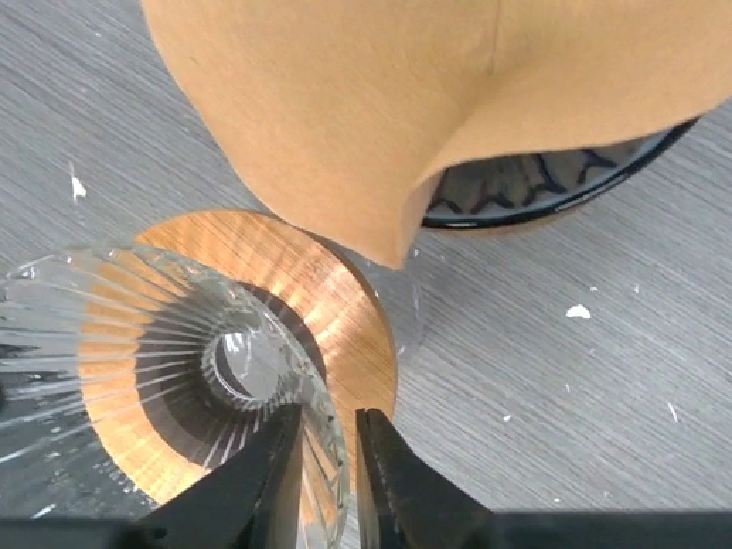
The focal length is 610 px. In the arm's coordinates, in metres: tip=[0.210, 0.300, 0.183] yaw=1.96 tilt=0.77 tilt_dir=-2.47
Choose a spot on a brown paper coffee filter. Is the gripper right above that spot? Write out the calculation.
Brown paper coffee filter: pixel (627, 57)
Where the gripper would land: (332, 416)
Offset right in the picture ≈ 0.056 m
Offset up in the picture ≈ 0.066 m
Picture right, in the arm's axes = (cos(yaw), sin(yaw)) = (cos(1.96), sin(1.96)) = (-0.379, 0.925)
Picture up, in the arm's axes = (-sin(yaw), cos(yaw)) = (-0.925, -0.379)
Move = offset right × picture right + offset up × picture up = 0.056 × (-0.379, 0.925) + 0.066 × (-0.925, -0.379) = (-0.082, 0.027) m
Target = tip + move = (0.210, 0.300) + (-0.082, 0.027) = (0.128, 0.327) m
Distance to move = √((-0.082)² + 0.027²) = 0.086 m
Lined up (within 0.02 m)? 0.086 ≥ 0.02, so no
